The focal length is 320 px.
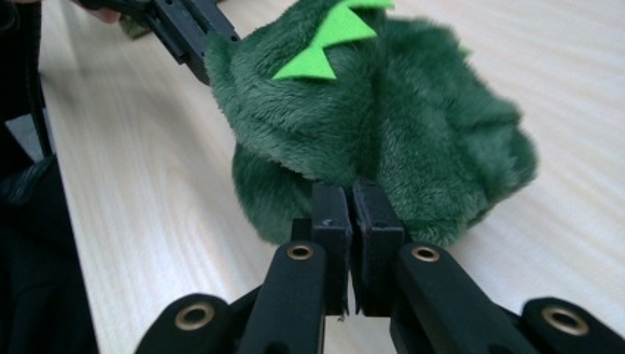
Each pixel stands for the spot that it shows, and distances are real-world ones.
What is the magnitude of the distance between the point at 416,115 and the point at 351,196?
1.68 inches

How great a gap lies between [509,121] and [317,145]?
0.059 metres

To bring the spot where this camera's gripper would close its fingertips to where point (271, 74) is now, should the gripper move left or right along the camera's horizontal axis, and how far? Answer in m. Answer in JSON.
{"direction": "left", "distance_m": 0.023}

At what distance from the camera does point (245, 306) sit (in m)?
0.064

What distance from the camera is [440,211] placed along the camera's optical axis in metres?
0.094

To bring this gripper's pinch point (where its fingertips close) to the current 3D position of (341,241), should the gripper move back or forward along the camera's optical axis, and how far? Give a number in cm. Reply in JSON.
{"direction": "back", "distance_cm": 3.8}

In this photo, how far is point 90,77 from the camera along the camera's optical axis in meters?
0.302

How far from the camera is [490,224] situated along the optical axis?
0.549 ft

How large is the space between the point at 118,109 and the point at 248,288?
7.88 inches

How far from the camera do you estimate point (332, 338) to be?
0.484 ft

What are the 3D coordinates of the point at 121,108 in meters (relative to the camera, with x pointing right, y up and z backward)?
(-0.160, 0.057, -0.268)

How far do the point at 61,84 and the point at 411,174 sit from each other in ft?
1.147

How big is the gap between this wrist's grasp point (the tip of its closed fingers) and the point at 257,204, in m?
0.029

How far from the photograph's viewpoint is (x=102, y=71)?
305 mm

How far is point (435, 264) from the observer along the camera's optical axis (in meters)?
0.065

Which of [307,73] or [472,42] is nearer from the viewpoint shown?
[307,73]

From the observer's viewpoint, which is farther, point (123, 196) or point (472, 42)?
point (472, 42)

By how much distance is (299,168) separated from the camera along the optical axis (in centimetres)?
9.7

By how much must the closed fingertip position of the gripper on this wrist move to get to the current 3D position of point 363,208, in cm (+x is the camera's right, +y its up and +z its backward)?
(0.4, -0.2, 3.0)

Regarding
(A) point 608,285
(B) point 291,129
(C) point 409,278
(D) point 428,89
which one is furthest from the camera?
(A) point 608,285

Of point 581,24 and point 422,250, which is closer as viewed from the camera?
point 422,250

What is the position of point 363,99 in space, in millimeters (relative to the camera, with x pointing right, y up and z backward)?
(18, 27, -112)

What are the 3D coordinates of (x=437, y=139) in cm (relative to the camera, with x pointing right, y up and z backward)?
(4.5, 1.3, -11.4)

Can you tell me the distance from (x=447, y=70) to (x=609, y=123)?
0.488ft

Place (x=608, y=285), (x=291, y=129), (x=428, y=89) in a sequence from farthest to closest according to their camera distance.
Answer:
(x=608, y=285)
(x=428, y=89)
(x=291, y=129)

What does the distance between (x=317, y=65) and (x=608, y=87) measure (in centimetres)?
21.7

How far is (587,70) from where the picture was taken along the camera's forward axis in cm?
22.0
